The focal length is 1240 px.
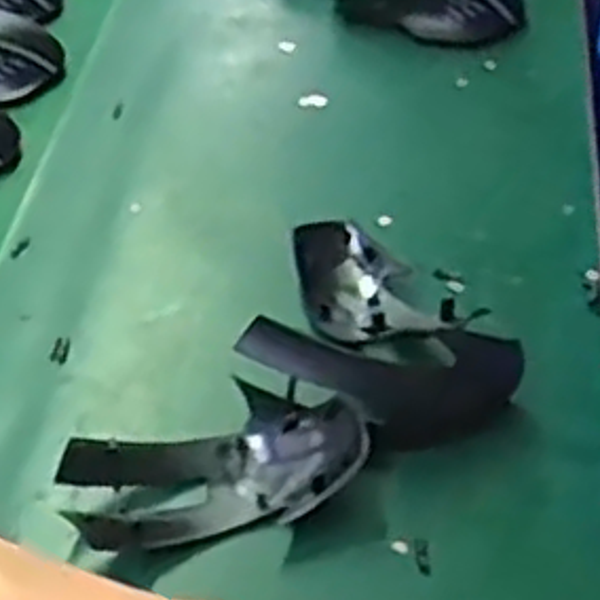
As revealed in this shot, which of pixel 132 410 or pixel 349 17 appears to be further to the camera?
pixel 349 17

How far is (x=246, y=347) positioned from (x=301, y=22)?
33.9 centimetres

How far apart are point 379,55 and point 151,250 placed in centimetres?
22.9

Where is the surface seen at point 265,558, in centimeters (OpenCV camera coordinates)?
(-1.4, 10.3, 49.3)

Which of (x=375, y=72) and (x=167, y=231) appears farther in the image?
(x=375, y=72)

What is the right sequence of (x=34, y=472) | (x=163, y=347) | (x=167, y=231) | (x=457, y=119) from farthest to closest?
1. (x=457, y=119)
2. (x=167, y=231)
3. (x=163, y=347)
4. (x=34, y=472)

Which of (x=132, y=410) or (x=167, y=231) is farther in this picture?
(x=167, y=231)

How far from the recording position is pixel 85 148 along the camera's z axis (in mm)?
688

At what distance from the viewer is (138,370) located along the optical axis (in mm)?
554

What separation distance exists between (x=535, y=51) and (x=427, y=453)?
32.5 cm

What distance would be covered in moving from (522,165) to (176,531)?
12.87 inches

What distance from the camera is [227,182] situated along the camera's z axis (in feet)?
2.224

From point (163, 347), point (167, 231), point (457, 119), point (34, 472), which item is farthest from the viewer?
point (457, 119)

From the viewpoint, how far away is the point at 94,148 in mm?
690

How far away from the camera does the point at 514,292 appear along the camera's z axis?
0.619m

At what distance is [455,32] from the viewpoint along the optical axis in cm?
78.3

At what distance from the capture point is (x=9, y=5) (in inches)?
30.49

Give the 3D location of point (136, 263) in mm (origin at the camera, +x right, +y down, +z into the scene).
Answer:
(-83, -19, 620)

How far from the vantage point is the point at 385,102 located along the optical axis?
0.748 meters

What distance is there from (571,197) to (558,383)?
14.1 cm

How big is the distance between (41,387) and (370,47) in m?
0.341

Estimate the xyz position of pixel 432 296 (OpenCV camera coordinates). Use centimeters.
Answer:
(6.2, -0.2, 59.6)

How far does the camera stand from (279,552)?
49.5 cm
